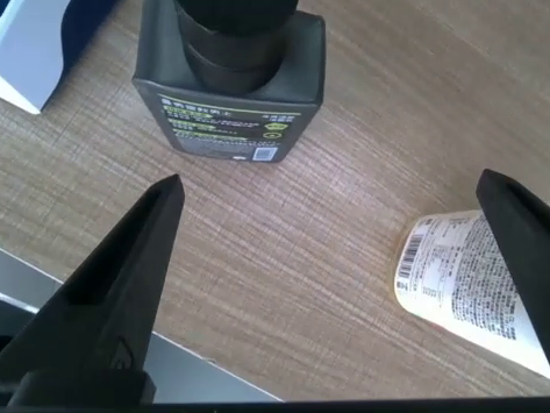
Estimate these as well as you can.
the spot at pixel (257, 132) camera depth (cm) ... 16
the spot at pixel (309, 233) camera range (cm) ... 23
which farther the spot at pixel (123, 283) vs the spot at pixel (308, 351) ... spot at pixel (308, 351)
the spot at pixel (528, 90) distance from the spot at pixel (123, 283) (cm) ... 29
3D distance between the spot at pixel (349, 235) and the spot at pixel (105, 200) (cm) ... 14
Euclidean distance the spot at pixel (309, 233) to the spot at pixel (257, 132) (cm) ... 9
